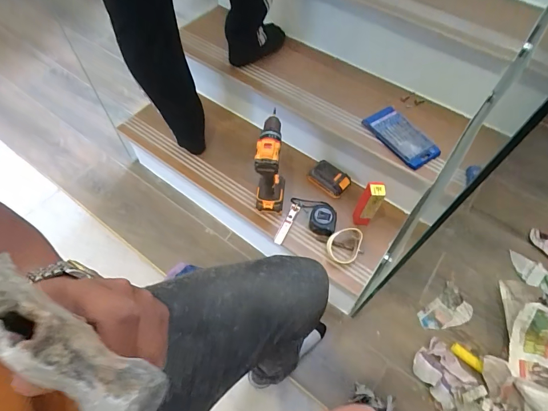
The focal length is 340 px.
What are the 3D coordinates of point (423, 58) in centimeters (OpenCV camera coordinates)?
(42.7, -41.9, 97.8)

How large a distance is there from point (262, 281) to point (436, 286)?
0.81 metres

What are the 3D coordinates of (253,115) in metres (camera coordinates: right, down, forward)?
(-0.064, -0.282, 1.076)

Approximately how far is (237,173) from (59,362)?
37.67 inches

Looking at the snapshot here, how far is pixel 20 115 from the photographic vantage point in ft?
4.63

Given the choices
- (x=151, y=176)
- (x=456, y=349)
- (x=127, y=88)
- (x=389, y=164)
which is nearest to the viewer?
(x=389, y=164)

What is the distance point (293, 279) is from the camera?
515mm

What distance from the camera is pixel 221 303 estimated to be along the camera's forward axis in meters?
0.46

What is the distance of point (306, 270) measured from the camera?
0.53 metres

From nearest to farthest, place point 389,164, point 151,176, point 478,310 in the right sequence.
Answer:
1. point 389,164
2. point 478,310
3. point 151,176

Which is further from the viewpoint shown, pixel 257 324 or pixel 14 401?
pixel 257 324

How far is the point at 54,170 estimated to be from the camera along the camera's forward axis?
1.25m

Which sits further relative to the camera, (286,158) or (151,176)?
(151,176)

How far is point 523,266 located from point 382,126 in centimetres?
70.2

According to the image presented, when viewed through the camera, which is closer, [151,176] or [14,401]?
[14,401]

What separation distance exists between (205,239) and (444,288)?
0.77m

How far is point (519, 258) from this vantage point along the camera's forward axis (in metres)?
1.13

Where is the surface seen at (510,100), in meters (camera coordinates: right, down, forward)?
(0.593, -0.263, 0.863)

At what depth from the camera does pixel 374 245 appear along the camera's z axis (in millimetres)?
913

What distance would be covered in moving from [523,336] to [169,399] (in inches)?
35.89

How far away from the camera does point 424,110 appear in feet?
3.14

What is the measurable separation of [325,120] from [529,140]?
1170mm

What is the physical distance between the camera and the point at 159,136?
1.08m
